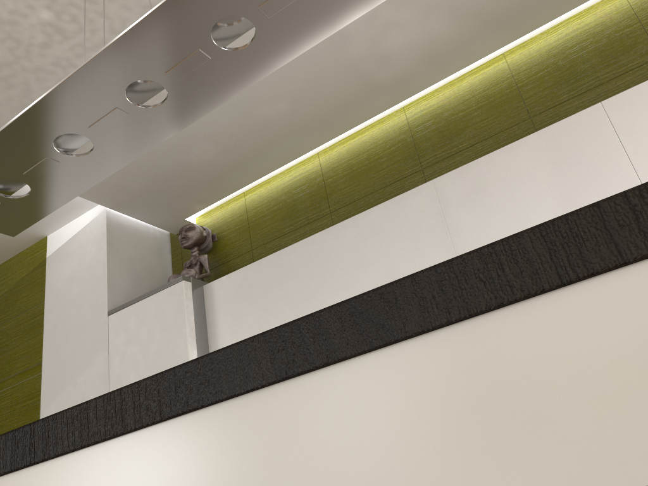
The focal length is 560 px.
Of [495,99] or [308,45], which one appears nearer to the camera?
[308,45]

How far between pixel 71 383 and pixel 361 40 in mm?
2187

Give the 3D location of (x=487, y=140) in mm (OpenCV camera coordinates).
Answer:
(732, -457, 2512)

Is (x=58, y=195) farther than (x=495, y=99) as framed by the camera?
No

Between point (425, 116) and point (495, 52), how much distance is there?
0.42 metres

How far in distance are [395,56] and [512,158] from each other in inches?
28.5

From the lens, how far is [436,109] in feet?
8.87

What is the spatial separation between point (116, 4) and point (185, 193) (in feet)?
4.15

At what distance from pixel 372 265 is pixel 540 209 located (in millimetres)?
671

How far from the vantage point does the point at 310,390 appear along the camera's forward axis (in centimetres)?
52

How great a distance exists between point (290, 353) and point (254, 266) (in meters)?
2.08

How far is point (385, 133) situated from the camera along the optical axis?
9.28 ft

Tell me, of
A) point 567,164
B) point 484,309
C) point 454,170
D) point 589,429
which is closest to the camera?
point 589,429

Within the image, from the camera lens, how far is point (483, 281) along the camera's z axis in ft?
1.50

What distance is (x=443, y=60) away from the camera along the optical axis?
2506mm

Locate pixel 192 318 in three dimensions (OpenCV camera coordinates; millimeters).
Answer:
(-608, 349, 2587)

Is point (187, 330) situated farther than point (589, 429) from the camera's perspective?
Yes

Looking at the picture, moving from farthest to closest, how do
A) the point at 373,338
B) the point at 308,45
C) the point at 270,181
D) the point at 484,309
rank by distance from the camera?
the point at 270,181 → the point at 308,45 → the point at 373,338 → the point at 484,309

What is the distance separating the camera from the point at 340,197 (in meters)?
2.87

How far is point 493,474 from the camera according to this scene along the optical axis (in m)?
0.42

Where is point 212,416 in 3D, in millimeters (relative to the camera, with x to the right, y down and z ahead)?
(-115, 178, 576)

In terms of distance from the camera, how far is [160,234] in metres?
3.44

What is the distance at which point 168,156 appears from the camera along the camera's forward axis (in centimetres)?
277
